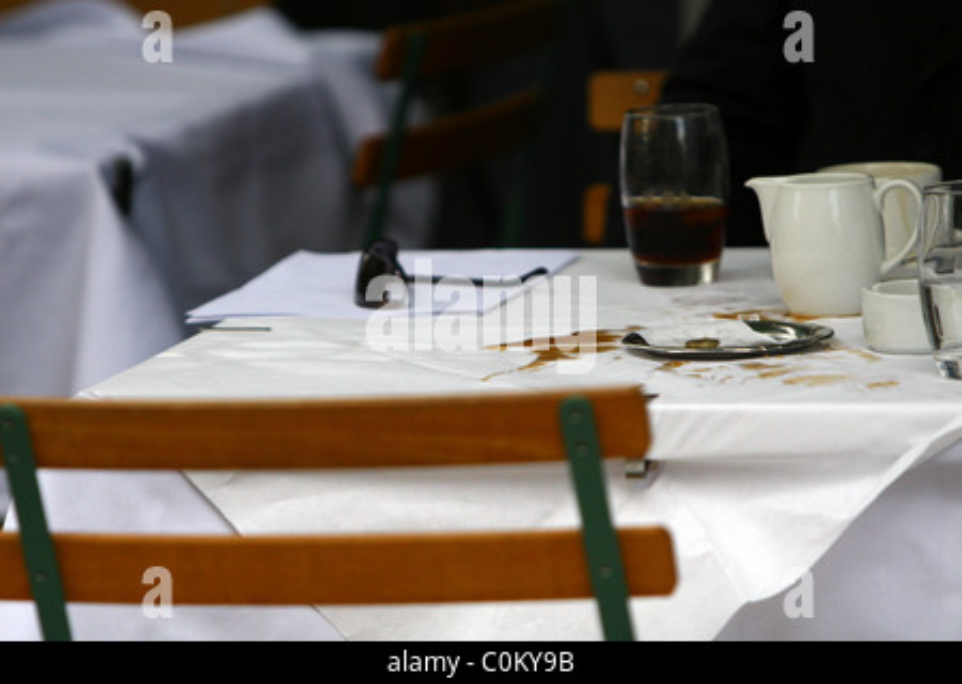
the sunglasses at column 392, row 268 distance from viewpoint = 1.82 metres
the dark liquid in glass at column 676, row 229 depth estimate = 1.84 metres
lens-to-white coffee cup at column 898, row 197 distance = 1.80 metres
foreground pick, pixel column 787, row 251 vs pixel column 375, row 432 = pixel column 375, row 432
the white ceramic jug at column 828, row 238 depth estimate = 1.72 metres
